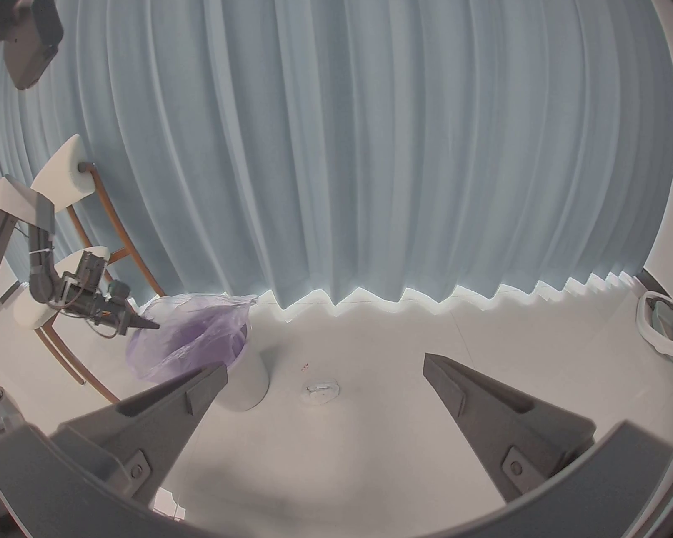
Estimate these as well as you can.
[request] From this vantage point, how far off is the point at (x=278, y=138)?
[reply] 50.5 cm
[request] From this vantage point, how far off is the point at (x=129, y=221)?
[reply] 60.4 cm
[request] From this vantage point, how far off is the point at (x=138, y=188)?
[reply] 50.8 cm
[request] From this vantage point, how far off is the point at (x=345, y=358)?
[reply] 65.1 cm
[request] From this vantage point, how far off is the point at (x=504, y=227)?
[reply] 58.4 cm
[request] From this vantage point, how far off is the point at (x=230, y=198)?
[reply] 62.0 cm
